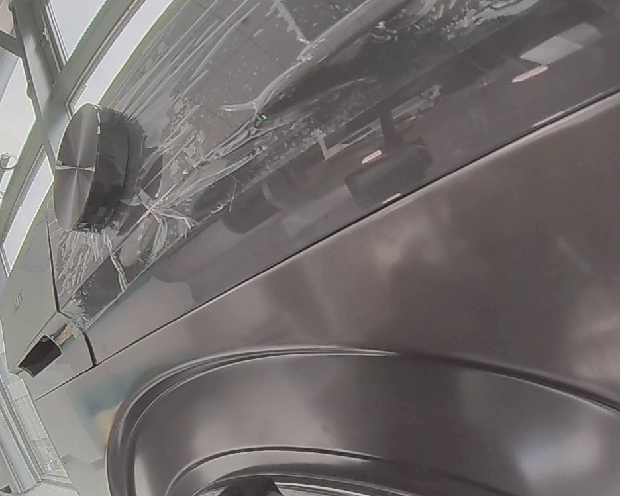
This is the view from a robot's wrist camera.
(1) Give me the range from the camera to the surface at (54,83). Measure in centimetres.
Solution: 135.8 cm.
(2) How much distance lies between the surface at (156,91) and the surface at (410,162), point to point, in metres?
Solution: 0.099 m.
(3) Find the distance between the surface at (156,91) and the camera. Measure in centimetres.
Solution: 12.3 cm.
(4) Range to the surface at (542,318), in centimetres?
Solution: 7.8 cm.
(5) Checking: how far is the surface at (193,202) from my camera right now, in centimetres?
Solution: 11.3 cm.
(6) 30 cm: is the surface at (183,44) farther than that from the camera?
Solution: No.
